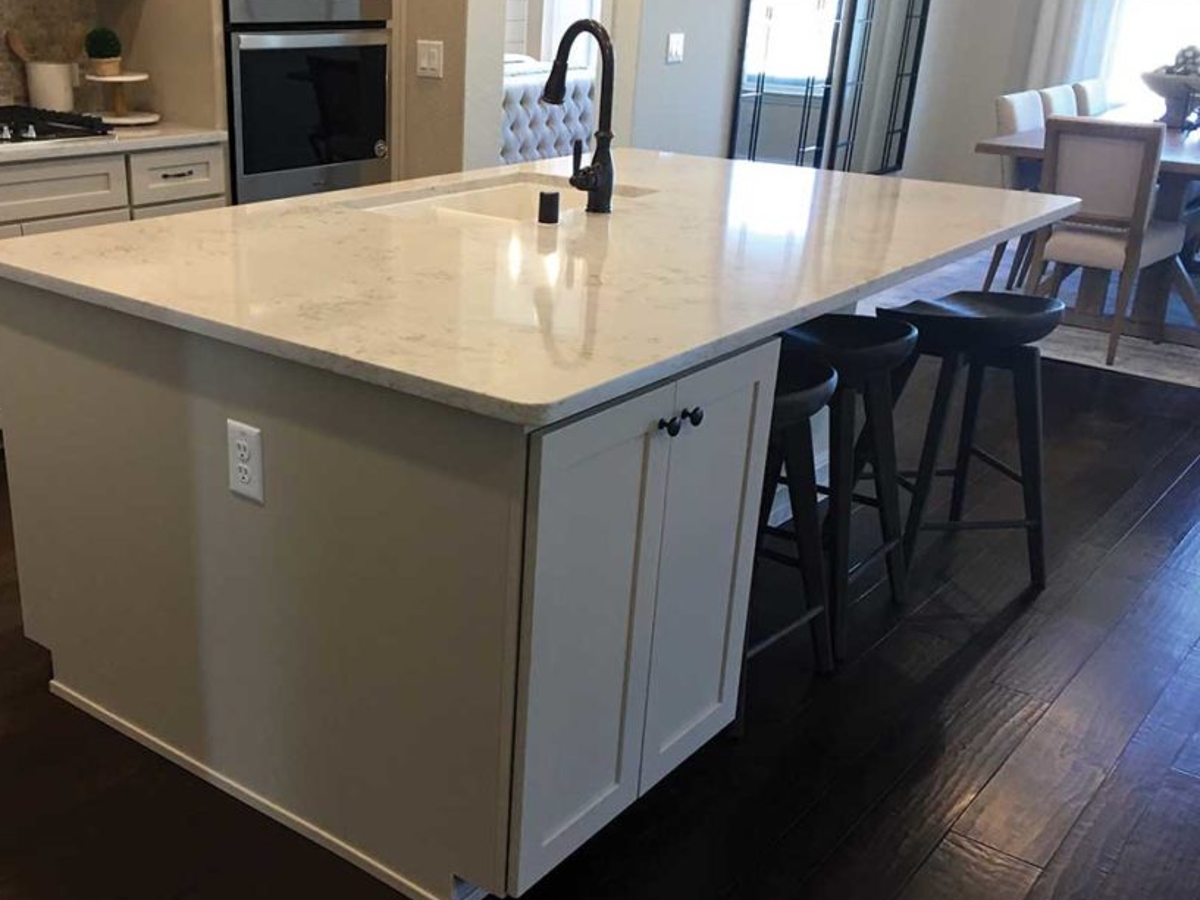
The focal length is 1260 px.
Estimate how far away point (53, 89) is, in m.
4.086
